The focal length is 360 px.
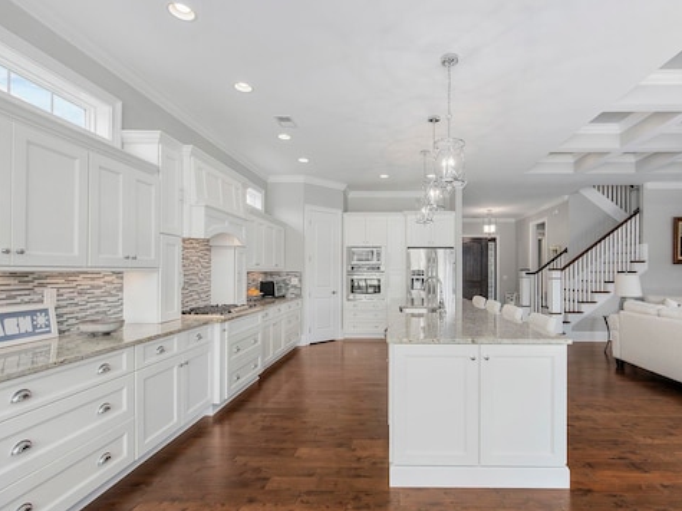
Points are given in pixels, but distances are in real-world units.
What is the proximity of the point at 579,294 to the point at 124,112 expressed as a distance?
7452 mm

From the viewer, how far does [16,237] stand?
2097 millimetres

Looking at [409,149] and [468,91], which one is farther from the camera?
[409,149]

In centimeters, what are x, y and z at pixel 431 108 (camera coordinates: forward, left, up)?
(354, -91, 143)

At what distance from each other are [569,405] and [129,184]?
4200mm

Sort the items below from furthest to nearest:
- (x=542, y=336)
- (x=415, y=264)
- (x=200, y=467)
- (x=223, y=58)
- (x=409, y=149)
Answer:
(x=415, y=264) → (x=409, y=149) → (x=223, y=58) → (x=200, y=467) → (x=542, y=336)

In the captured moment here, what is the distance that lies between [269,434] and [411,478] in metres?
1.29

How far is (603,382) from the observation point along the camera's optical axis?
3.84m

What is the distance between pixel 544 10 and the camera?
84.6 inches

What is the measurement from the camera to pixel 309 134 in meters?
4.47

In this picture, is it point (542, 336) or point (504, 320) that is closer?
point (542, 336)

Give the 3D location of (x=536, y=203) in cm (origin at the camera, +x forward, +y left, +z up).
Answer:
(819, -468, 125)

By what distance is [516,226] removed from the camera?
33.9 feet

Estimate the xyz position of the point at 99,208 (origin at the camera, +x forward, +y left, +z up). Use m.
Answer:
(2.63, 1.55, 0.30)

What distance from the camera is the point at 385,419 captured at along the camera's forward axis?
3.06 m

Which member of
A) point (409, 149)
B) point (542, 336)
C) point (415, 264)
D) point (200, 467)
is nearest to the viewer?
point (542, 336)

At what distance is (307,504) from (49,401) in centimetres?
138

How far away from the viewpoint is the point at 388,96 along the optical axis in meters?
3.37

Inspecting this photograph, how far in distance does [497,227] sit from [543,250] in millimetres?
1846

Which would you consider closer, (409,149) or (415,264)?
(409,149)

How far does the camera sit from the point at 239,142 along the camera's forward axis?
4951 millimetres

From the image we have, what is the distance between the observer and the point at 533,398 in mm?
2035

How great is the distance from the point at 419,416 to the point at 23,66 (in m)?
3.26
